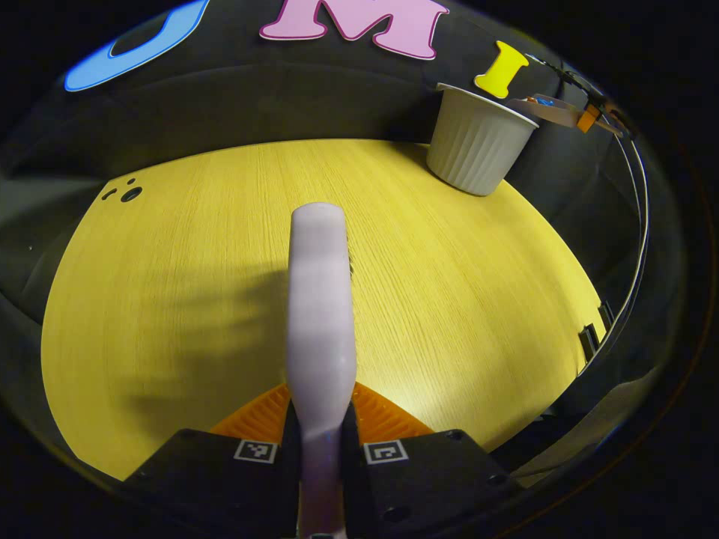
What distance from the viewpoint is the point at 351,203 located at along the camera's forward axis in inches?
13.44

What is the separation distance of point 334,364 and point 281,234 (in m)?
0.224

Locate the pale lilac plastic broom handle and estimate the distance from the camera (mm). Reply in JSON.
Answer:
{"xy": [320, 314], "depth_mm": 108}

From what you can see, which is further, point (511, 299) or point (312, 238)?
point (511, 299)

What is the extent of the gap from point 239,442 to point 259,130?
0.538 metres

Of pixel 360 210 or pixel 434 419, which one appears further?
pixel 360 210

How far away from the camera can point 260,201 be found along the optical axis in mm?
311

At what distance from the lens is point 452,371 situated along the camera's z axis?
22.0cm

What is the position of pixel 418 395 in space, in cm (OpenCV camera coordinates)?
(6.3, 13.6, 19.9)

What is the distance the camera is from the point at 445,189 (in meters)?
0.427

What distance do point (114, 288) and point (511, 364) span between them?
51.5 cm

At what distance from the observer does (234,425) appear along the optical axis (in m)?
0.076

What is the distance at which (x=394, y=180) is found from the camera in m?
0.407

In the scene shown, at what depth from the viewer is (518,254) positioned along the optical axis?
14.51 inches

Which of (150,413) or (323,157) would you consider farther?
(323,157)

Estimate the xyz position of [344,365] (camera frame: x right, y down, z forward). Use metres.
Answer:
(-0.006, 0.049, 0.099)

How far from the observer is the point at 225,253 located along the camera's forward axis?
0.248 m

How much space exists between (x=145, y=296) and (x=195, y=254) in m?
0.087
